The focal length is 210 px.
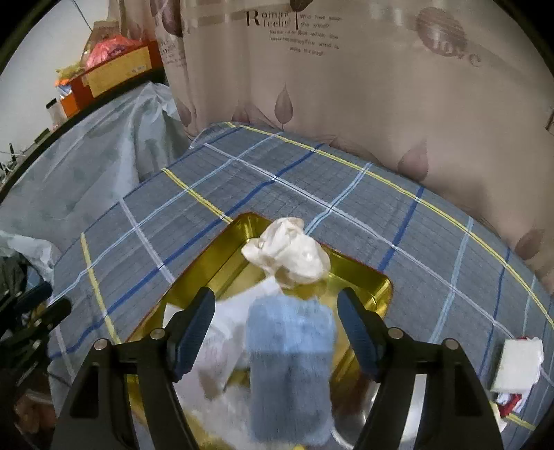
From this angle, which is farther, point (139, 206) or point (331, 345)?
point (139, 206)

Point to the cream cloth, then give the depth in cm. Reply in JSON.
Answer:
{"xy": [287, 256], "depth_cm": 16.9}

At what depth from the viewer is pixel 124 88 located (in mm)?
461

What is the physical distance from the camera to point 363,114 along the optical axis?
29.1 centimetres

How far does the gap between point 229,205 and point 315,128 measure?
0.778 feet

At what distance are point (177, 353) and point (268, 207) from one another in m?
0.252

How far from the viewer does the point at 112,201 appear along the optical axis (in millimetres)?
631

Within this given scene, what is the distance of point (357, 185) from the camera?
1.045 feet

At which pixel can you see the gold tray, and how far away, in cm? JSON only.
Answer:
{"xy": [224, 263], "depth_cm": 24.1}

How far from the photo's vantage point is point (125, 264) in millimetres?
250

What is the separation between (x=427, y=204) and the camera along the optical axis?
279 millimetres

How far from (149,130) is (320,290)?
2.552 feet

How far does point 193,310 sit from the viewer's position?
0.287 ft

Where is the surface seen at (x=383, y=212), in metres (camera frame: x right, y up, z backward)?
(0.157, 0.033, -0.284)

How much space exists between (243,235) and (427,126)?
308 mm

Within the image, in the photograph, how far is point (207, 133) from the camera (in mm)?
486

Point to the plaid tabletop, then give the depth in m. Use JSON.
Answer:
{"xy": [381, 215], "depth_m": 0.281}

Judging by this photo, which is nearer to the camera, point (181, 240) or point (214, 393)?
point (214, 393)

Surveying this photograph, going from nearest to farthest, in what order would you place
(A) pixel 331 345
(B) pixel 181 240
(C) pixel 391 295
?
(A) pixel 331 345 < (C) pixel 391 295 < (B) pixel 181 240

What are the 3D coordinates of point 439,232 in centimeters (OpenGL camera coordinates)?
(24.6, 0.4, -25.2)

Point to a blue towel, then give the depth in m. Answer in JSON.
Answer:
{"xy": [291, 363], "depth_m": 0.121}
